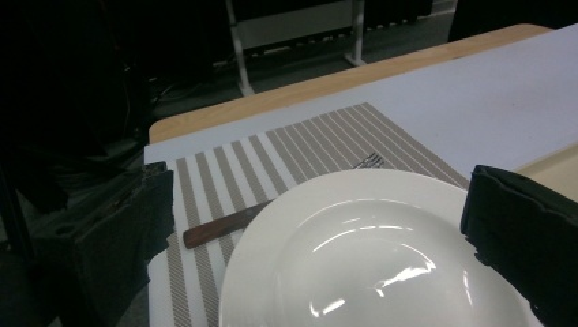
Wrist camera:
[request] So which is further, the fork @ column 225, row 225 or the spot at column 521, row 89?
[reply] the spot at column 521, row 89
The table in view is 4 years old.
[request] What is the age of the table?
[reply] The table is 4 years old.
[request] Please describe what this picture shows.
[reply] A white plate and a fork with a brown handle rest on a striped placemat on a table, with dark gripper jaws visible on either side.
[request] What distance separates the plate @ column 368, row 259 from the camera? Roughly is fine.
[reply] 23 cm
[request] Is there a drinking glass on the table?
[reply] No, there is not.
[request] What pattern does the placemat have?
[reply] A striped pattern
